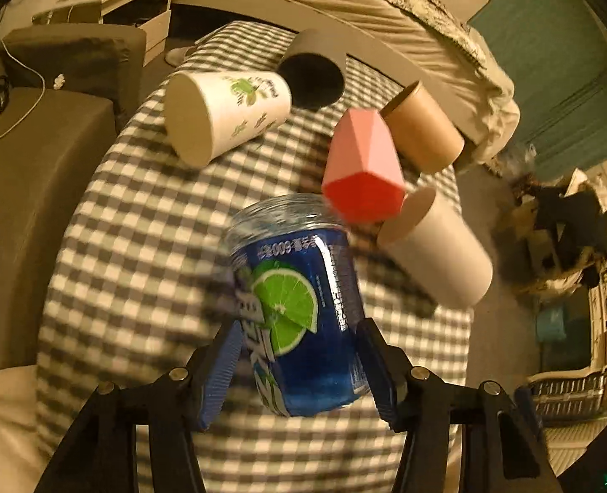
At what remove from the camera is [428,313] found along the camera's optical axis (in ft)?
0.743

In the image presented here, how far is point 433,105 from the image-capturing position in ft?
0.729

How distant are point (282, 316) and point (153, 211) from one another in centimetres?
11.8

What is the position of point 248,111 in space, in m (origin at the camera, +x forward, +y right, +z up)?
(0.151, -0.035, 0.089)

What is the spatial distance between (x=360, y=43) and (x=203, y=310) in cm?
115.8

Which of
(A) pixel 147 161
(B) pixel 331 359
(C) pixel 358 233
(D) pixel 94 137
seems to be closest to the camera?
(B) pixel 331 359

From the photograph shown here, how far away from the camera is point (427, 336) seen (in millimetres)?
218

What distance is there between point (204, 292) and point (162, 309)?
0.099ft

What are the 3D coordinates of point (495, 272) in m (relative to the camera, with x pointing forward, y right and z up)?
(1.282, 1.195, -0.146)

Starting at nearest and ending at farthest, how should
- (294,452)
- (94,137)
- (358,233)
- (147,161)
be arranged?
(294,452), (147,161), (358,233), (94,137)

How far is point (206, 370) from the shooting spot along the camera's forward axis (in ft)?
0.248

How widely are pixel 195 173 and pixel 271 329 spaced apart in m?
0.132

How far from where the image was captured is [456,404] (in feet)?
0.205

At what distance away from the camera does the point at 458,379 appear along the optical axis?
8.60 inches

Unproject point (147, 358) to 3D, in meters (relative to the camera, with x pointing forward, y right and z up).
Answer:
(0.126, -0.095, -0.067)

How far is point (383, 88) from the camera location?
1.105 ft

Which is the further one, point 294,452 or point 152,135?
point 152,135

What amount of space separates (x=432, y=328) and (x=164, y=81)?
0.365 metres

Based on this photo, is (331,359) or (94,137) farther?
(94,137)

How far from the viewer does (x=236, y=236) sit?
0.123 m

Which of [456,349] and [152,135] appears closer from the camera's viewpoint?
[152,135]

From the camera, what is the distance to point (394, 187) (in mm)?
171

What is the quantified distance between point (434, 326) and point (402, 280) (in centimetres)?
6.2
